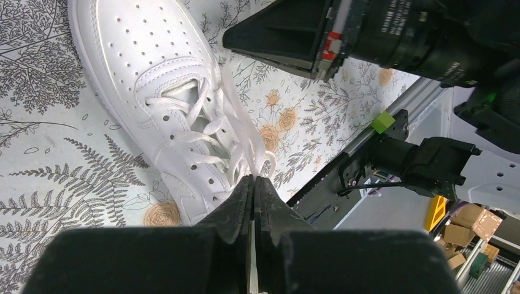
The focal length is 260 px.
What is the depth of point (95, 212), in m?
0.238
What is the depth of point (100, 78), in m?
0.178
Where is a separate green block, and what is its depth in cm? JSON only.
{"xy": [383, 122], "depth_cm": 45.3}
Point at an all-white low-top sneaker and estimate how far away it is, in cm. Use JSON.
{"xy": [170, 99], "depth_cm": 17.5}
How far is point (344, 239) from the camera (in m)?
0.032
